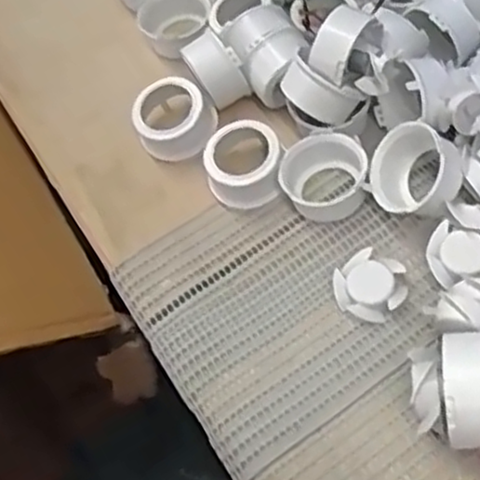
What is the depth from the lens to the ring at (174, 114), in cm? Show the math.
Opposite edges: (131, 119), (218, 119)
Actual size across the line of sight ≈ 5.8 cm
Size in pixels = 218 − 131 = 87 px
Focal length ≈ 710 px
Distance = focal length × actual size ÷ size in pixels = 710 × 5.8 ÷ 87 = 47.3 cm
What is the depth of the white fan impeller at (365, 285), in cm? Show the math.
Opposite edges: (332, 286), (408, 286)
Actual size across the line of sight ≈ 4.3 cm
Size in pixels = 408 − 332 = 76 px
Distance = focal length × actual size ÷ size in pixels = 710 × 4.3 ÷ 76 = 40.2 cm
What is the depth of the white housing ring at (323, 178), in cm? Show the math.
Opposite edges: (324, 132), (324, 223)
Actual size across the line of sight ≈ 5.7 cm
Size in pixels = 223 − 132 = 91 px
Distance = focal length × actual size ÷ size in pixels = 710 × 5.7 ÷ 91 = 44.5 cm
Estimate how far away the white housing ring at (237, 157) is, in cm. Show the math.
Opposite edges: (243, 119), (243, 211)
Actual size across the line of sight ≈ 5.8 cm
Size in pixels = 211 − 119 = 92 px
Distance = focal length × actual size ÷ size in pixels = 710 × 5.8 ÷ 92 = 44.8 cm
